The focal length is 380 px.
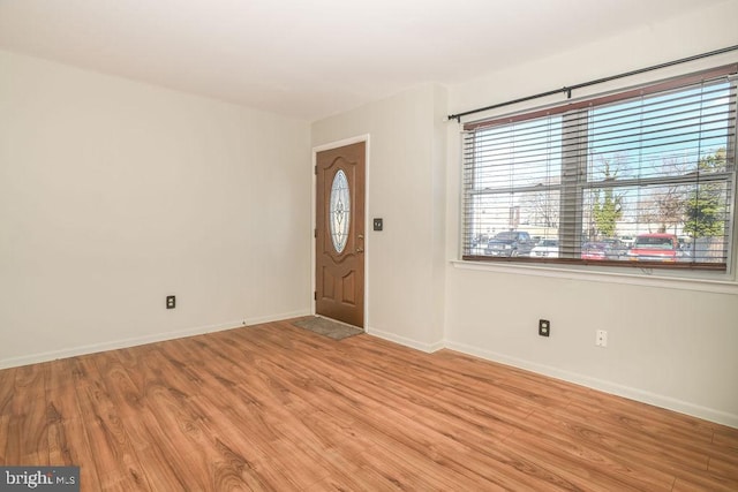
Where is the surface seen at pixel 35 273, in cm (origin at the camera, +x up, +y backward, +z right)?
(-22, -306, -267)

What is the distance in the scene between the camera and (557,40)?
2.62 metres

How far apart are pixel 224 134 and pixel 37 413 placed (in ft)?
9.28

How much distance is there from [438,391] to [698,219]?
75.8 inches

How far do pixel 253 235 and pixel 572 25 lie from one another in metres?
3.45

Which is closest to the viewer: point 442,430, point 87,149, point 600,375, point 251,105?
point 442,430

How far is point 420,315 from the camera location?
11.6 ft

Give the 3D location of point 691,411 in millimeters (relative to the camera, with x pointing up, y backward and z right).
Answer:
(-1007, -2320, 1954)

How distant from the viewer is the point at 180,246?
12.4 ft

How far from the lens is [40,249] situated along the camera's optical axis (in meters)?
3.07

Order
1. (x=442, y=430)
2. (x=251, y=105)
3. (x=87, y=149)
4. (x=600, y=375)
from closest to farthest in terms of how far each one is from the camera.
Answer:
(x=442, y=430) < (x=600, y=375) < (x=87, y=149) < (x=251, y=105)

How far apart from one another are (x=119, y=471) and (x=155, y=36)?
2.64 metres

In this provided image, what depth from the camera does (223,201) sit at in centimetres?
405

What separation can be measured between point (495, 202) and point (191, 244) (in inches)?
116

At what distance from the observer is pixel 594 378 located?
8.84 ft

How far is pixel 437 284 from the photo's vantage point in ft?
11.5

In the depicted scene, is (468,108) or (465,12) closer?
(465,12)

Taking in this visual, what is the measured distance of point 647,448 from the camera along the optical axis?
1986mm

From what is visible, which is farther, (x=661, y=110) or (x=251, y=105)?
(x=251, y=105)

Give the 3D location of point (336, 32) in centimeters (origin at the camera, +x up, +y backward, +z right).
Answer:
(141, -254, -22)

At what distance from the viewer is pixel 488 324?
329 cm

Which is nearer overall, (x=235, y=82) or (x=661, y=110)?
(x=661, y=110)

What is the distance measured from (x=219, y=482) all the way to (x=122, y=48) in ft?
9.75
